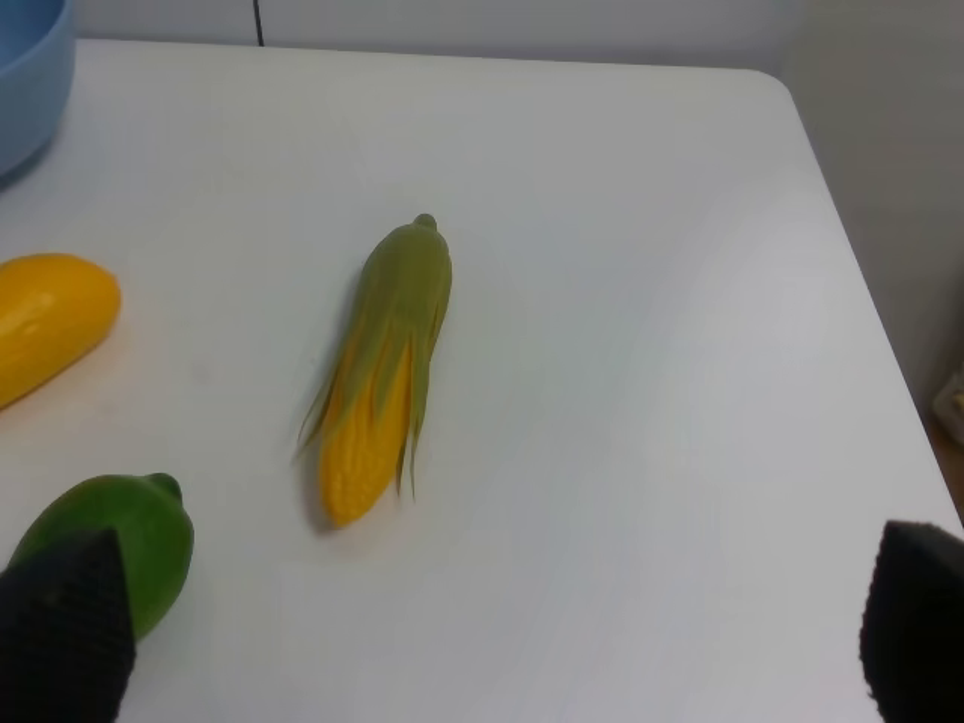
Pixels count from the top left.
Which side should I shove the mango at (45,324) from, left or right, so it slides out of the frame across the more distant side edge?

Left.

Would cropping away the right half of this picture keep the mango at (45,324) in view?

Yes.

